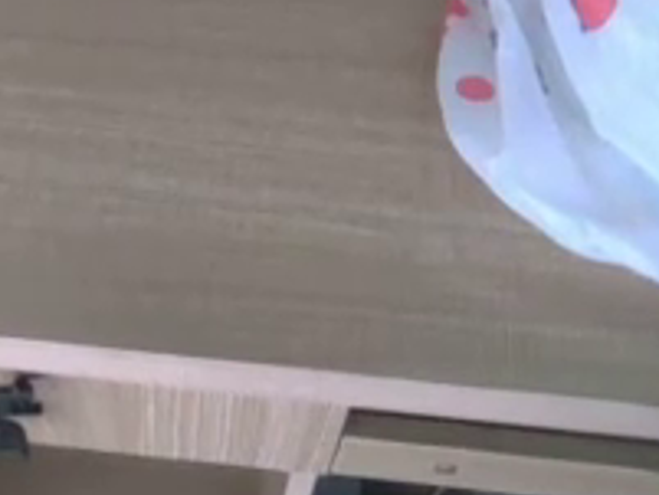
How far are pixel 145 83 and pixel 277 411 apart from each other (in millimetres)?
161

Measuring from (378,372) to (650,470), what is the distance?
17.6 centimetres

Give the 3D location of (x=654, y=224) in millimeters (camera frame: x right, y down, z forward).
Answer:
(124, -9, 444)

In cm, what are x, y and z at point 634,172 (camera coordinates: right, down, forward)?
(11.7, -2.9, 44.8)

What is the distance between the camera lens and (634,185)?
0.447 meters

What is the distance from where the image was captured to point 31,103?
481 millimetres

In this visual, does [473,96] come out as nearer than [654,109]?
No

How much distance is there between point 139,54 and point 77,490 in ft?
1.901

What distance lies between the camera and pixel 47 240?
44.3 centimetres

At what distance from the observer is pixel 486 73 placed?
47.9 centimetres

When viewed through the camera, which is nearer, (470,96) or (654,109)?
(654,109)

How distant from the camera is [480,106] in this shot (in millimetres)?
469

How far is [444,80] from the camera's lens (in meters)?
0.486

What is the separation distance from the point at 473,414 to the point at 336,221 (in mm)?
97

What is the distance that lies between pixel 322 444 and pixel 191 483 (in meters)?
0.506

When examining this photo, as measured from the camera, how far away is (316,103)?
50.6 cm

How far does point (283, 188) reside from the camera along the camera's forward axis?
0.476m

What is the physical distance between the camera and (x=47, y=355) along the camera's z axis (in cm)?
42.1

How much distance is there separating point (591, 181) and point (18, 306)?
232mm

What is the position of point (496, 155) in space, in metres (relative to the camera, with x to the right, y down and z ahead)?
(0.066, -0.036, 0.452)
